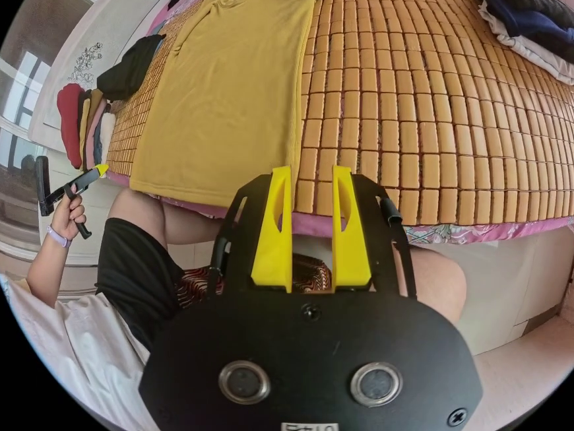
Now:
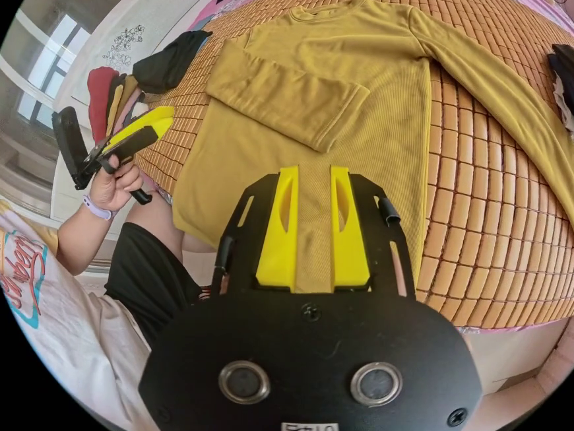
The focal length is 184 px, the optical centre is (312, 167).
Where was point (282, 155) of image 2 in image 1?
[229, 106]
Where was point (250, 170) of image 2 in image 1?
[205, 127]
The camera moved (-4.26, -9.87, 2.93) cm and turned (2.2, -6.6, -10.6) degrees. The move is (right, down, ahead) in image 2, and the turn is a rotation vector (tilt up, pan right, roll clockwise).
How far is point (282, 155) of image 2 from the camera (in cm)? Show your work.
In image 1: (229, 106)
Lens distortion: too large to triangulate
Depth by eye ≈ 28.5 cm
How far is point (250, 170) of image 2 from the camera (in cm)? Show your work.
In image 1: (205, 127)
Lens distortion: too large to triangulate
Depth by eye ≈ 29.5 cm
